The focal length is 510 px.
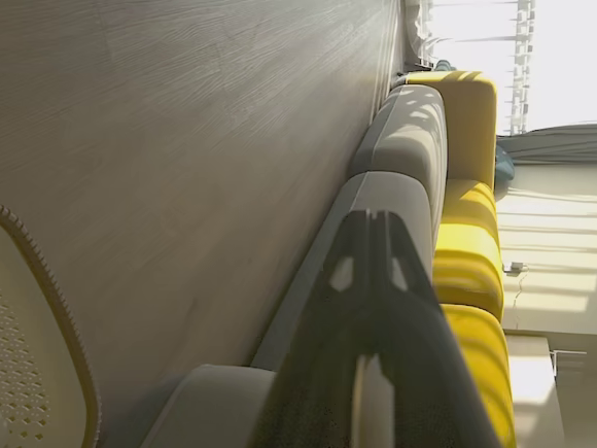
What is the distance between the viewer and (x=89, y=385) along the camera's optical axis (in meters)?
0.51

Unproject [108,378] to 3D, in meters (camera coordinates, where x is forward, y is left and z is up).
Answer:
(0.780, 0.260, -0.212)

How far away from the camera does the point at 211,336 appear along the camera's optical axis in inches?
41.68

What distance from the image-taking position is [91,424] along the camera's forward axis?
520 mm

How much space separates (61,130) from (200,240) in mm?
381

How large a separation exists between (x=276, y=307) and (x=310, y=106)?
628 mm

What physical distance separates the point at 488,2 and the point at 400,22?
2.411 ft

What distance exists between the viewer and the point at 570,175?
3.66m

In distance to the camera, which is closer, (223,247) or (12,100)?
(12,100)

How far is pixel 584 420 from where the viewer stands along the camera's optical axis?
2228 millimetres

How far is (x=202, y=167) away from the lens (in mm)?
984

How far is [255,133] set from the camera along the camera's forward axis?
120.2 centimetres

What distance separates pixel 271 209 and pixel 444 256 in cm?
123.5

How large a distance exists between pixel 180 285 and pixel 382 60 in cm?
217.8

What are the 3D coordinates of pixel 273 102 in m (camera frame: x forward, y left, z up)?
(1.303, 0.066, 0.314)

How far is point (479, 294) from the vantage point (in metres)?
2.11

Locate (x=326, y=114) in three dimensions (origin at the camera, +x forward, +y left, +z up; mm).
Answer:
(1745, -95, 382)

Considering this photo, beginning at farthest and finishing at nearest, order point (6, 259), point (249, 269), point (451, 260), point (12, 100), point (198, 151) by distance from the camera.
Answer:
point (451, 260)
point (249, 269)
point (198, 151)
point (12, 100)
point (6, 259)

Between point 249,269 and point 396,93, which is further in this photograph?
point 396,93

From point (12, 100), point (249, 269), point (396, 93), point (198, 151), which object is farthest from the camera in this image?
point (396, 93)

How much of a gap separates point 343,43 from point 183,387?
1547mm

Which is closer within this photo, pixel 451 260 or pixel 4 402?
pixel 4 402

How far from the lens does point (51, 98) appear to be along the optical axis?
64.4 centimetres
